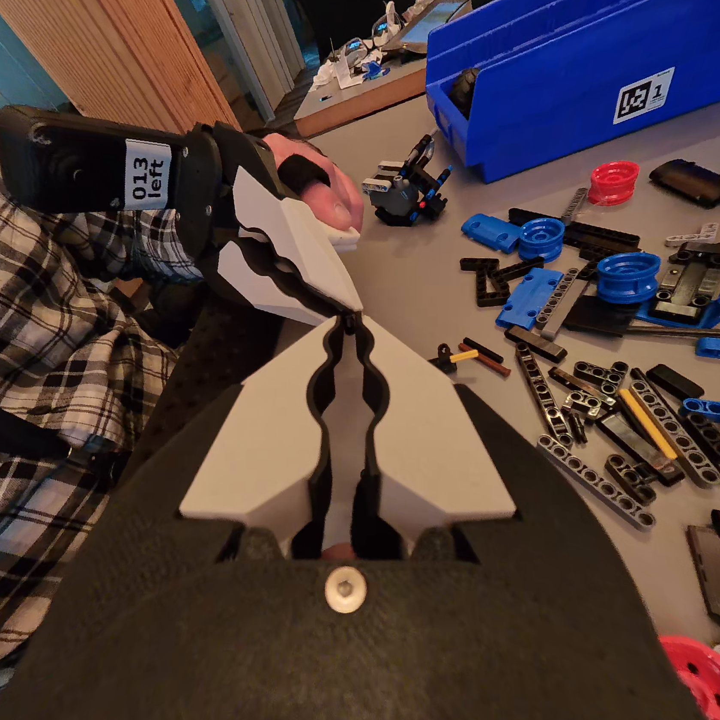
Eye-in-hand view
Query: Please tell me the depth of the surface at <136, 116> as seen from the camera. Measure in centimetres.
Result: 54.7 cm.
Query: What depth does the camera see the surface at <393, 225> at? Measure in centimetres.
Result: 37.0 cm.
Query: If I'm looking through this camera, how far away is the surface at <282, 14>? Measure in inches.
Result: 170.7 in.
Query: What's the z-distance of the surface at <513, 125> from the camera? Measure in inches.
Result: 12.3 in.
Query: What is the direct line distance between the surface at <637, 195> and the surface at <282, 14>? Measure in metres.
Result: 6.090 m.
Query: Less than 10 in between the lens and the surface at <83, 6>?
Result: No.
